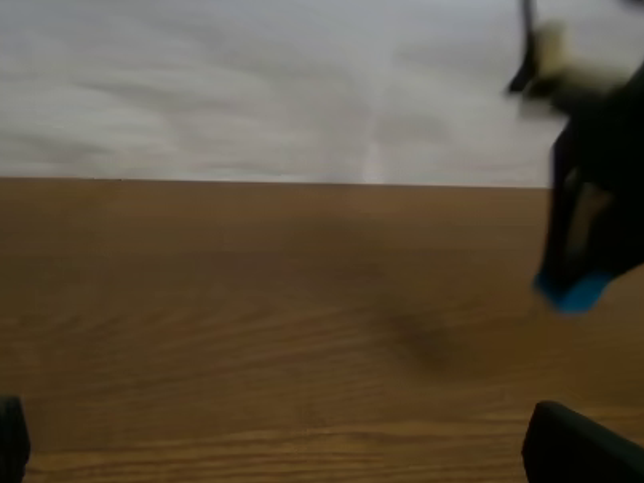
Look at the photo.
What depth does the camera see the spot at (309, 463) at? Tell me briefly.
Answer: Maybe 300 mm.
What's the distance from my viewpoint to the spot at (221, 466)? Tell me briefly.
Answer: 288 mm.
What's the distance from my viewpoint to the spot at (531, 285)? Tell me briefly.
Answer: Maybe 520 mm.
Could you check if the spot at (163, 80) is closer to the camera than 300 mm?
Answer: No.
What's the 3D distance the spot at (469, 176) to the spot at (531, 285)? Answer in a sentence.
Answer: I get 246 mm.
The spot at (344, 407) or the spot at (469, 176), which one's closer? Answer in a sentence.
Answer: The spot at (344, 407) is in front.
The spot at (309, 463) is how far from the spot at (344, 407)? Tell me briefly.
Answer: roughly 52 mm
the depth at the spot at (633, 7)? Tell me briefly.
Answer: Roughly 661 mm.
